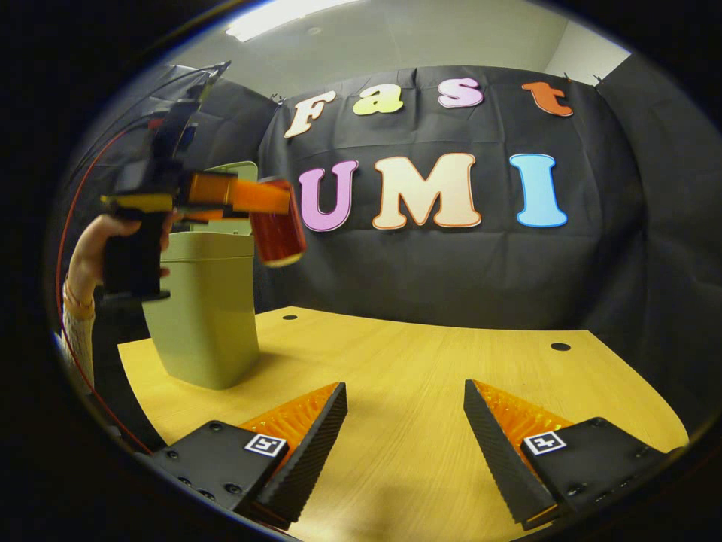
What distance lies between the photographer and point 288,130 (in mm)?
1045

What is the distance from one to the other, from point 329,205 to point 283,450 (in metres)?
0.929

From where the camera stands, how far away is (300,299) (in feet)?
3.350

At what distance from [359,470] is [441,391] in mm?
212

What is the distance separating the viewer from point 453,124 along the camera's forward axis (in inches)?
26.56

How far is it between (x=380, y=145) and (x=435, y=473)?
997mm

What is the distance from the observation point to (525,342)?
0.500 m

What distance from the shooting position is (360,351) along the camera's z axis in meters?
0.531

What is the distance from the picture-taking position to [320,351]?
53.1cm

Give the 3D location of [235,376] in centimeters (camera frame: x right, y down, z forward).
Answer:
(-23.6, 20.1, 36.4)

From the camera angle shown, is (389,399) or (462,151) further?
(462,151)

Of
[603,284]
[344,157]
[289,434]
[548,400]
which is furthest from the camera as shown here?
[344,157]

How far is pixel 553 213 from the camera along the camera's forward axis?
0.541m

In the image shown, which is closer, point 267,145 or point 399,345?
point 399,345

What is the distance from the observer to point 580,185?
48.3 cm

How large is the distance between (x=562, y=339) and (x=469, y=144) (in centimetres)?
73.4

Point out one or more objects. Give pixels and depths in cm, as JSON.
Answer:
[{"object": "bin", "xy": [203, 309], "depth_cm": 31.3}, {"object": "yellow wooden table", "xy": [414, 376], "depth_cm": 39.1}]

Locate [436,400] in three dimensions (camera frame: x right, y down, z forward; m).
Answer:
(0.106, 0.216, 0.306)
